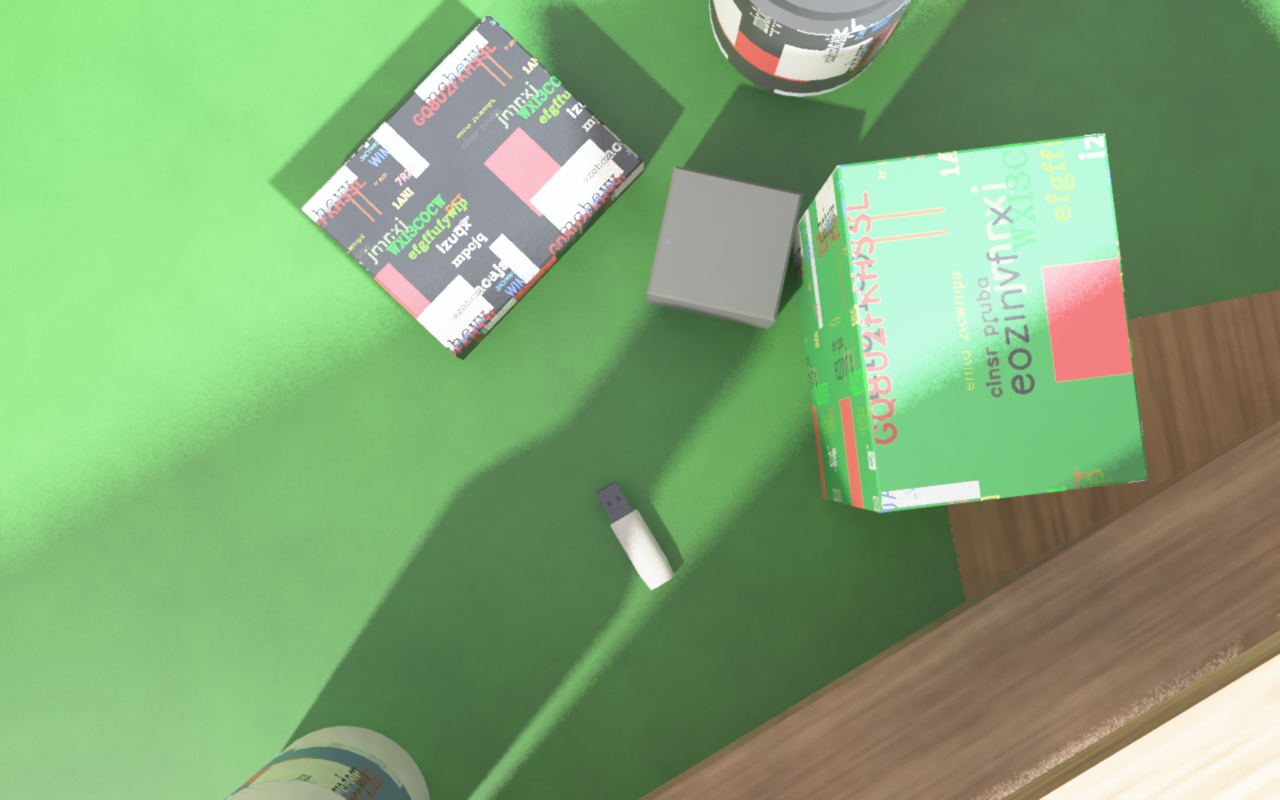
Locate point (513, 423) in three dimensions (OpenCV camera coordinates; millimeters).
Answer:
(-44, 8, 698)

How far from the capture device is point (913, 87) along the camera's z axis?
70.1 cm

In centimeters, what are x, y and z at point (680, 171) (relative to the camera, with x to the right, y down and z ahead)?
(1.3, -7.5, 65.7)

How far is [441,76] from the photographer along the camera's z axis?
2.208 ft

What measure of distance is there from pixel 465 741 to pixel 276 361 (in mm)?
147

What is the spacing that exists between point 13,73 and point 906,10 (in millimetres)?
312

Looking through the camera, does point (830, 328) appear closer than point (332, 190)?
Yes

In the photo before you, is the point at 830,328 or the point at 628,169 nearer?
the point at 830,328

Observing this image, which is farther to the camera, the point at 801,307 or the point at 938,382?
the point at 801,307

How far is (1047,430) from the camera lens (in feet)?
1.740

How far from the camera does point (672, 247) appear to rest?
65.6cm

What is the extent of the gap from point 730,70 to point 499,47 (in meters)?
0.083

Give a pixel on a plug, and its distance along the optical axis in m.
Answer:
[635, 537], 0.687 m

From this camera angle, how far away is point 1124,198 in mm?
700

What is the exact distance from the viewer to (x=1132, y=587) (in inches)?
26.71

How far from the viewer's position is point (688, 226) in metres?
0.657

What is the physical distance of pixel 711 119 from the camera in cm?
70.1

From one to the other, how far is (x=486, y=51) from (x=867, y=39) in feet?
0.439
